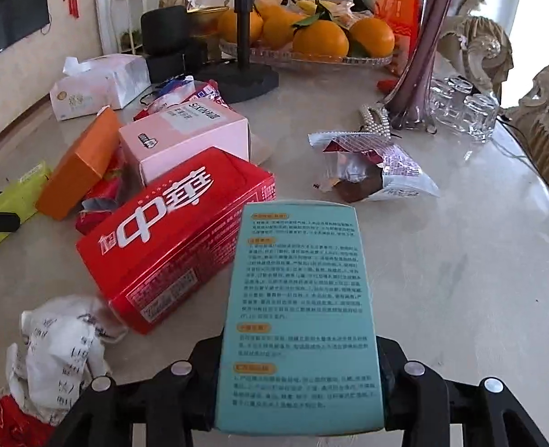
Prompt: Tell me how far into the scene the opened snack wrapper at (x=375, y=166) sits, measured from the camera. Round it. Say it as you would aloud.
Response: Fifteen centimetres.

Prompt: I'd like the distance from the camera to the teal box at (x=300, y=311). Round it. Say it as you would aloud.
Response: Eight centimetres.

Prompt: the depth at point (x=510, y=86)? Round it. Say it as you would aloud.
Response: Eighty-one centimetres.

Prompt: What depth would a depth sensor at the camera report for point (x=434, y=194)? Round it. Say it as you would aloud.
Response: Seventeen centimetres.

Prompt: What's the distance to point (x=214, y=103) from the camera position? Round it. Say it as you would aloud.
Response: Nineteen centimetres.

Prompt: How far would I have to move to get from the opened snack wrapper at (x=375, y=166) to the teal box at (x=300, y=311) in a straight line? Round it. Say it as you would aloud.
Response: Eleven centimetres.

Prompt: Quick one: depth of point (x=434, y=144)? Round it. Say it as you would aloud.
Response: Twenty-five centimetres.

